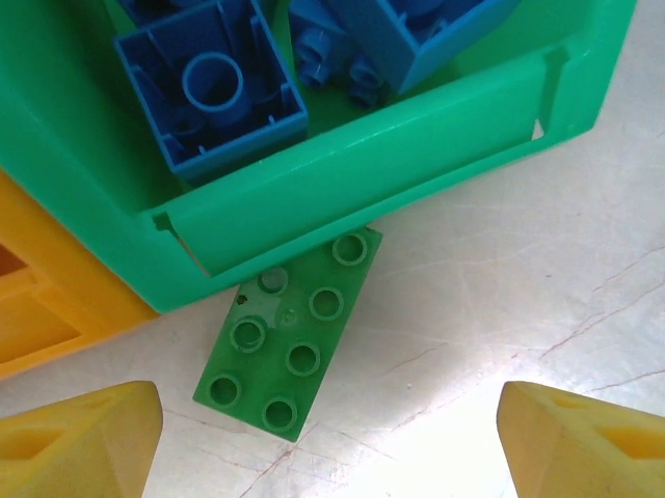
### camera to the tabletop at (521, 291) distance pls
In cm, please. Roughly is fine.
13cm

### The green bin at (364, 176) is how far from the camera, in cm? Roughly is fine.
9cm

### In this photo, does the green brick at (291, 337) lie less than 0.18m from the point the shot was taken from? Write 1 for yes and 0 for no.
1

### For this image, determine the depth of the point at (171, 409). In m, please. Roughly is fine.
0.13m

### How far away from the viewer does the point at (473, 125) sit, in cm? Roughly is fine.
9cm

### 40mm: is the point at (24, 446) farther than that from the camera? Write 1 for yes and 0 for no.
1

